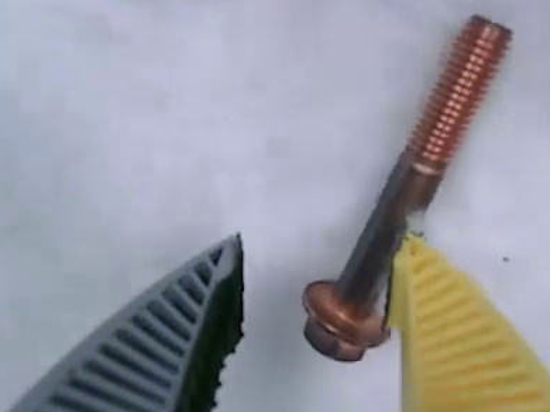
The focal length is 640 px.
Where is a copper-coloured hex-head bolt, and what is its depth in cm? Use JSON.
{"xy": [347, 326], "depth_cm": 12.9}
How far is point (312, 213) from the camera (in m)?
0.14
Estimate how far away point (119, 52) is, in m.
0.13
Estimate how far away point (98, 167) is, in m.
0.14
